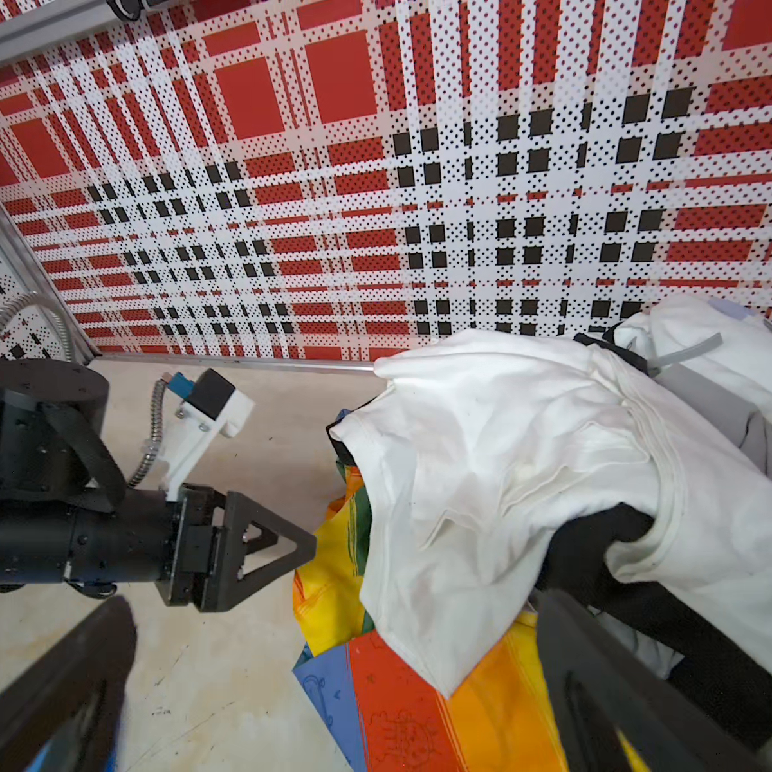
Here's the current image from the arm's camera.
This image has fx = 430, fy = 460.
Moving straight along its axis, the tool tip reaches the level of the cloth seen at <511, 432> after 205 millimeters.
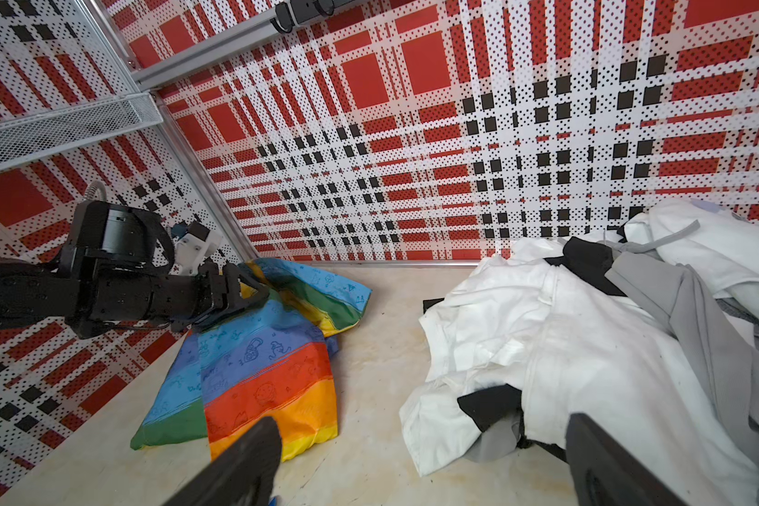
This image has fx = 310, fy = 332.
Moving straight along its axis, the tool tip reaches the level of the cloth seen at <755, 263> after 234 millimeters.
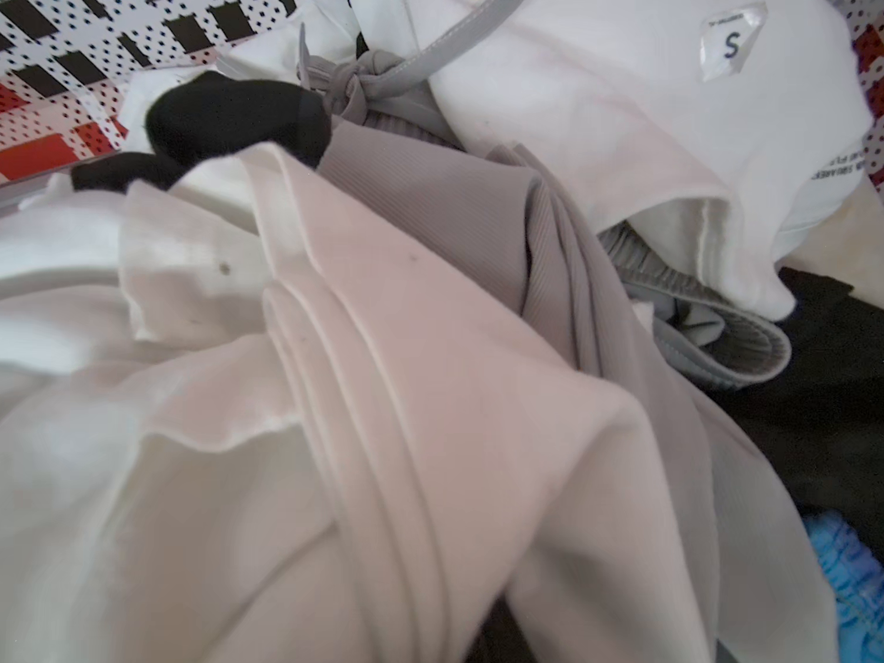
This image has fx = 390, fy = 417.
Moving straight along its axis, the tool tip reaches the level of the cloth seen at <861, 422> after 73 millimeters.
